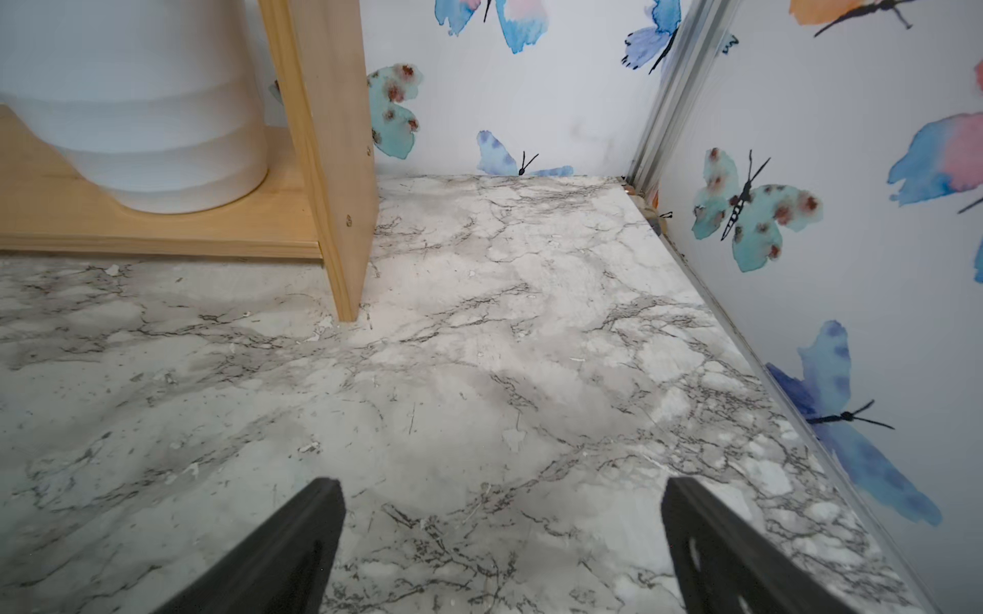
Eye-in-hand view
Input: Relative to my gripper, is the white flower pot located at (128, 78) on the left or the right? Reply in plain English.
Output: The white flower pot located at (128, 78) lies to the gripper's left.
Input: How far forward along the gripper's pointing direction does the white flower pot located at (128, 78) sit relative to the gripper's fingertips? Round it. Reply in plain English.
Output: The white flower pot located at (128, 78) lies ahead of the gripper tips, along the gripper axis, by 12cm.
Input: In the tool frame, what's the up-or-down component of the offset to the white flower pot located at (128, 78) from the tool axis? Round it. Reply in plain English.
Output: The up/down offset of the white flower pot located at (128, 78) from the tool axis, in the tool frame, is 10cm up.
